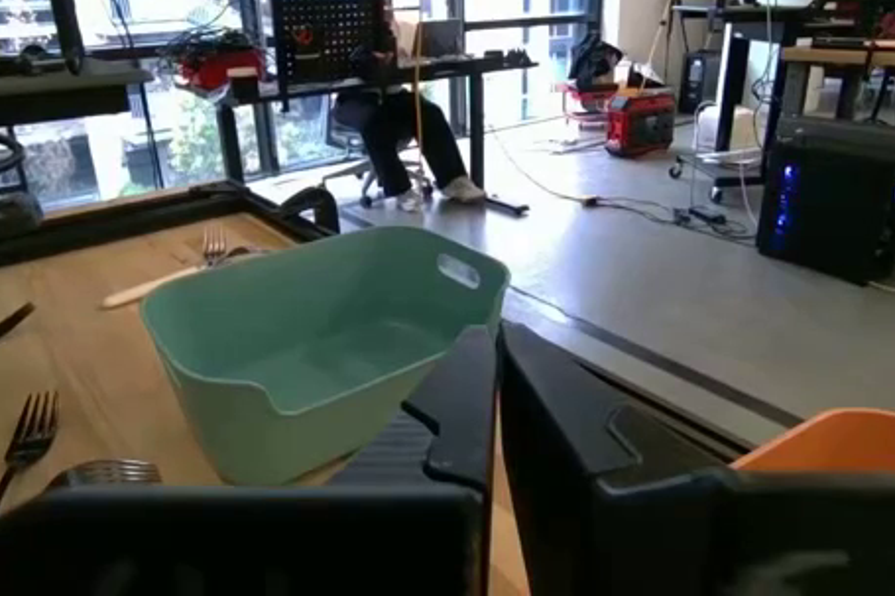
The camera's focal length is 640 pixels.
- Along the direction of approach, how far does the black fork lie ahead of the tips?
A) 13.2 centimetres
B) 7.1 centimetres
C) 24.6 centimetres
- C)
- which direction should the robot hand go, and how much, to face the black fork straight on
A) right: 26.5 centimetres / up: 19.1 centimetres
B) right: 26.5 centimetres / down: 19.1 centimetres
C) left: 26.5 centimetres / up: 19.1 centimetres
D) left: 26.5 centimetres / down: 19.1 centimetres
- D)
